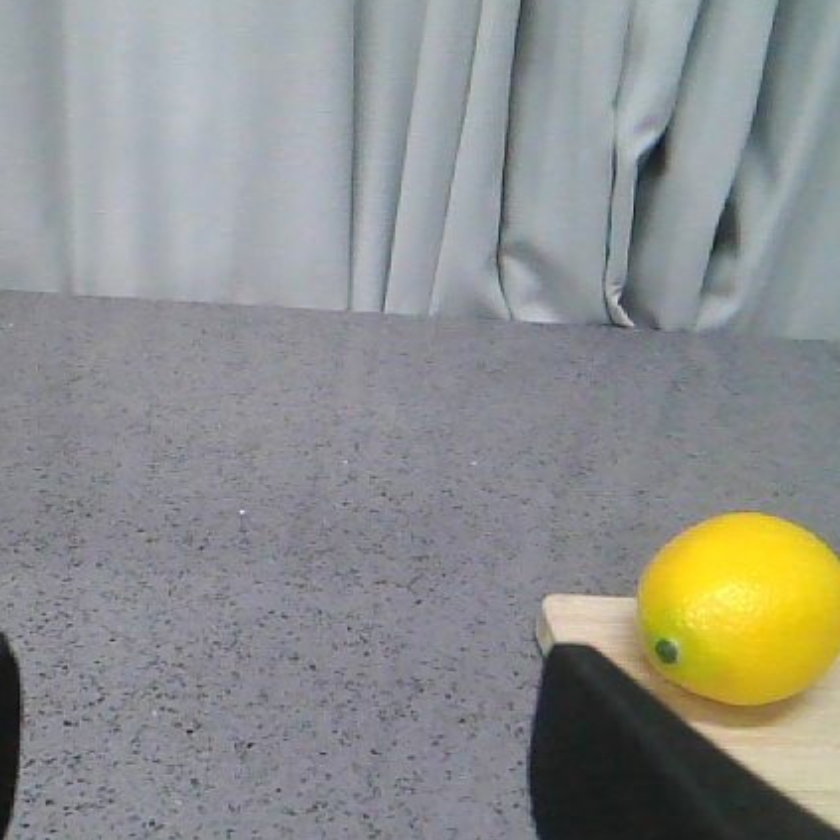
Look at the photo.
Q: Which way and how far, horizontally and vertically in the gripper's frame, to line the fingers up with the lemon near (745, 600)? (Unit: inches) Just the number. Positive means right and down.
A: (6.3, 4.0)
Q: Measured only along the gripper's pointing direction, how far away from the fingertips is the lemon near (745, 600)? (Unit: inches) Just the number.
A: 7.7
